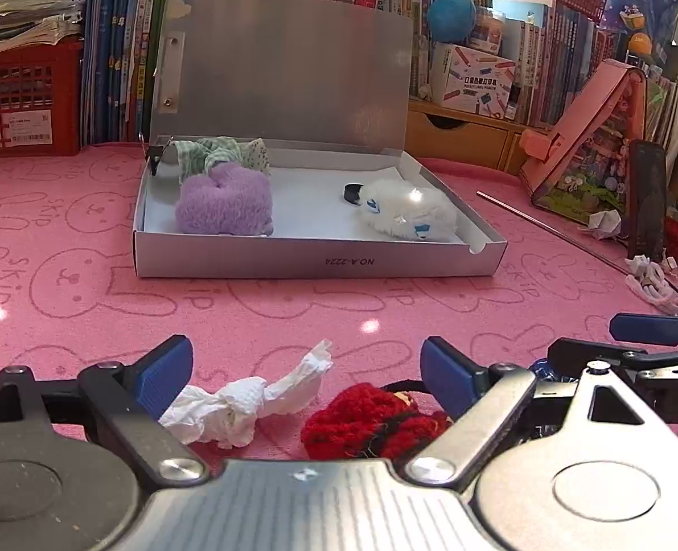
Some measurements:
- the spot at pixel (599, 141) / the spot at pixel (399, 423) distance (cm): 54
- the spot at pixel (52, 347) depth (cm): 20
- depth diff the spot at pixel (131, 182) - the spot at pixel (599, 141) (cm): -11
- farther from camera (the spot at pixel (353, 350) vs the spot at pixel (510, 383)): spot at pixel (353, 350)
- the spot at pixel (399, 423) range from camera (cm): 16
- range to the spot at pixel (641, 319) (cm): 23
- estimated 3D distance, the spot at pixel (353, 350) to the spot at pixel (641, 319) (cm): 19
